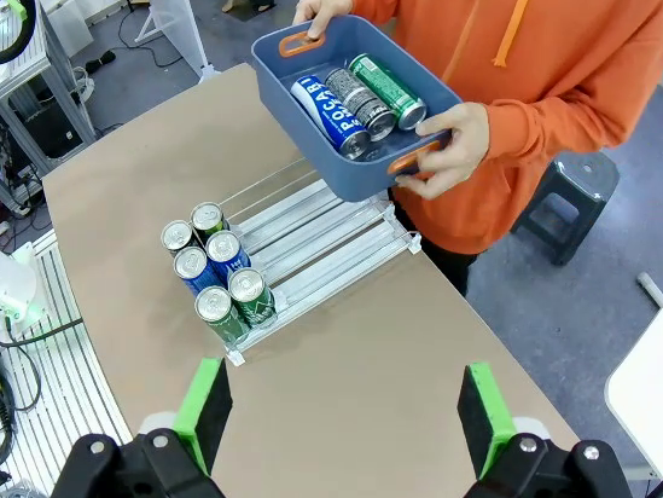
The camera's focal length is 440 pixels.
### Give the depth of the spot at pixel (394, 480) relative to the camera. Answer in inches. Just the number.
23.3

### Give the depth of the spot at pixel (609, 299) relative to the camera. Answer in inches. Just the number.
64.3

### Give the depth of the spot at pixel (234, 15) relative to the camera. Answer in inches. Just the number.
101.1

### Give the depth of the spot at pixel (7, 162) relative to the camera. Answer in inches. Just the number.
69.0

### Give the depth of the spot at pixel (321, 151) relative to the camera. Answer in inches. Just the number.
20.7

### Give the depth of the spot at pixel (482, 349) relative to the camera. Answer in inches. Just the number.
26.8

